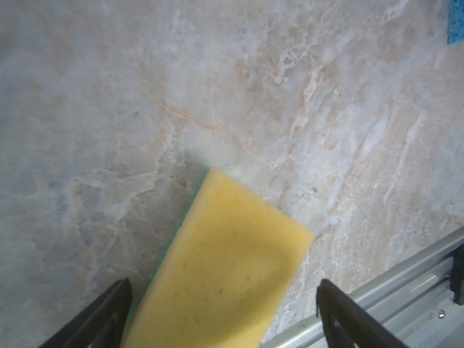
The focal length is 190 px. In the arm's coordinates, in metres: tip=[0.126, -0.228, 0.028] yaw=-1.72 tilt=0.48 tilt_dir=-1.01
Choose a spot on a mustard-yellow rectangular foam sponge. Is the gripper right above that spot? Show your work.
Mustard-yellow rectangular foam sponge: pixel (214, 295)
Where the gripper would land: (223, 287)
Gap right in the picture: about -0.006 m
Gap up in the picture: about 0.002 m
Picture right, in the arm's axes = (cos(yaw), sin(yaw)) = (cos(-1.72), sin(-1.72)) = (-0.149, -0.989)
Picture up, in the arm's axes = (-sin(yaw), cos(yaw)) = (0.989, -0.149)
Move = gap right * picture right + gap up * picture up = -0.006 * (-0.149, -0.989) + 0.002 * (0.989, -0.149) = (0.003, 0.006) m
Goal = tip + move = (0.126, -0.228) + (0.003, 0.006) = (0.129, -0.222) m
Distance to move = sqrt(0.003^2 + 0.006^2) = 0.007 m
Lined up (within 0.02 m)? 0.007 < 0.02, so yes
